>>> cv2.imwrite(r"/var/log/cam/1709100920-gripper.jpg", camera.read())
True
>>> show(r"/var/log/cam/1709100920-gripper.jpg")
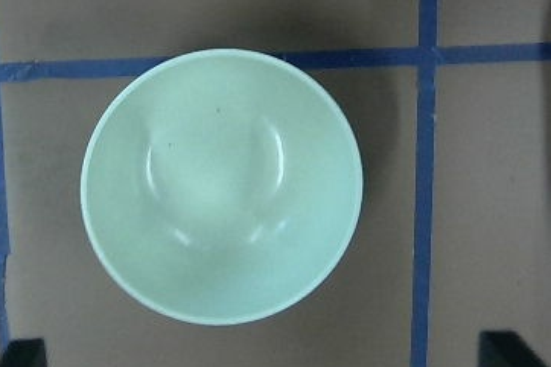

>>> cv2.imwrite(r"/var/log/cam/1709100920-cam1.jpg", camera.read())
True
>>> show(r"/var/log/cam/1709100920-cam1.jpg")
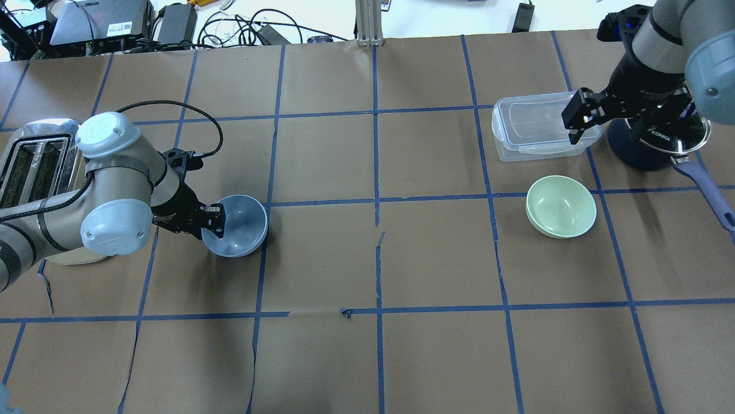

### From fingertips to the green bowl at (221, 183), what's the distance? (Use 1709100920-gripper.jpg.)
about 232 millimeters

